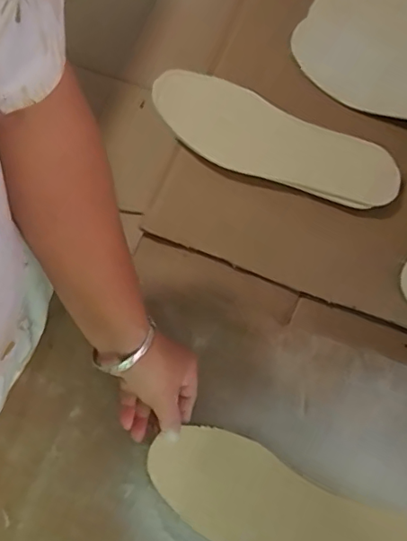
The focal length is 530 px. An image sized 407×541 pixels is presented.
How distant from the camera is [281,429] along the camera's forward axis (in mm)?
527

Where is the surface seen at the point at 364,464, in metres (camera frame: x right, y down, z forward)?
(0.156, 0.190, 0.518)

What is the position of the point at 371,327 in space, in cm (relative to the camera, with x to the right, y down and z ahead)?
(17.8, 6.1, 57.2)

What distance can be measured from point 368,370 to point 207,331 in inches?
6.75

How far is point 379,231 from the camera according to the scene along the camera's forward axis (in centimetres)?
59.4

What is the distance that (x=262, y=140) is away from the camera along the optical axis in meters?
0.608

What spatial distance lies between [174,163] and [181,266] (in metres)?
0.127

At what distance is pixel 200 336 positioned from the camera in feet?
1.826

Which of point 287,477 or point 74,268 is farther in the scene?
point 287,477

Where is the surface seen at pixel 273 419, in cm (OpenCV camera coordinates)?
(7.0, 15.1, 53.0)

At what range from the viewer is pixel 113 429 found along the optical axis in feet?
1.724

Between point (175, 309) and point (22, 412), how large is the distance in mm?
191

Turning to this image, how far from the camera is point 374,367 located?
553 mm

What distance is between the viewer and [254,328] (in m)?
0.556

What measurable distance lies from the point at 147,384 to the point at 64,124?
0.223 metres

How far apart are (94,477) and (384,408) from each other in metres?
0.298

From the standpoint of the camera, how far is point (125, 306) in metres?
0.410

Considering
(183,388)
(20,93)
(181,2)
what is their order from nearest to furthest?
1. (20,93)
2. (183,388)
3. (181,2)

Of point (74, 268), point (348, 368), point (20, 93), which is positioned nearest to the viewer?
point (20, 93)

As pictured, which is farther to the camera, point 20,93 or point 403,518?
point 403,518

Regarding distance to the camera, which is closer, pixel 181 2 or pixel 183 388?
pixel 183 388

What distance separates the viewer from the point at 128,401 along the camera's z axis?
491mm

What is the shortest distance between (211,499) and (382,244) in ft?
1.064
